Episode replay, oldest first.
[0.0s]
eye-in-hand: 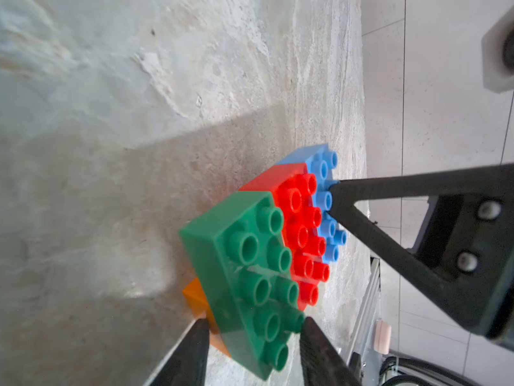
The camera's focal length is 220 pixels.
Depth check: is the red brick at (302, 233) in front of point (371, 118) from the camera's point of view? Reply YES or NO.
YES
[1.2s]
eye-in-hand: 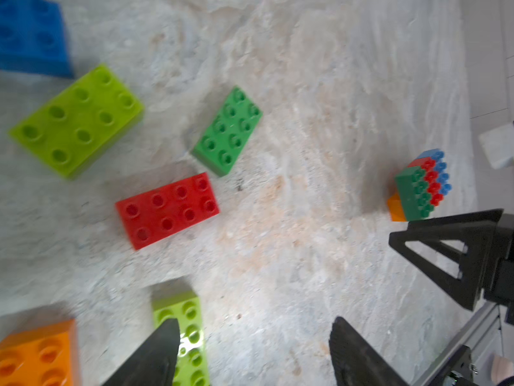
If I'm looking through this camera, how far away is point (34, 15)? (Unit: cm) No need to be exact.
The distance between the camera and point (34, 15) comes out to 12 cm.
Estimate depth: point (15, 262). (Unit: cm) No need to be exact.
The distance from the camera to point (15, 262) is 12 cm.
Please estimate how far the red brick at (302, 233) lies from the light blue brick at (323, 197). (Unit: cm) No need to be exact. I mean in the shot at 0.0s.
From the red brick at (302, 233) to the light blue brick at (323, 197) it is 3 cm.
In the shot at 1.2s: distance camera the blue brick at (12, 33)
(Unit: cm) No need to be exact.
The picture puts the blue brick at (12, 33) at a depth of 11 cm.
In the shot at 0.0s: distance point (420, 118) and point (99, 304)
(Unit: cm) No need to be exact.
The segment joining point (420, 118) and point (99, 304) has a length of 45 cm.
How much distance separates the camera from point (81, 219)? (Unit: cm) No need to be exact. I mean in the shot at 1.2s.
The distance between the lens and point (81, 219) is 13 cm.
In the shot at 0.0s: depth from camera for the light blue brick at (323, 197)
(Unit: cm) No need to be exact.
The range from the camera to the light blue brick at (323, 197) is 12 cm.
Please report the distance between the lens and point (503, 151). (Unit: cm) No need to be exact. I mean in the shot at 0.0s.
The estimated depth of point (503, 151) from the camera is 32 cm.
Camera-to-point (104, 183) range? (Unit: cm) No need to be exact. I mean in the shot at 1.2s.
The camera depth at point (104, 183) is 14 cm.
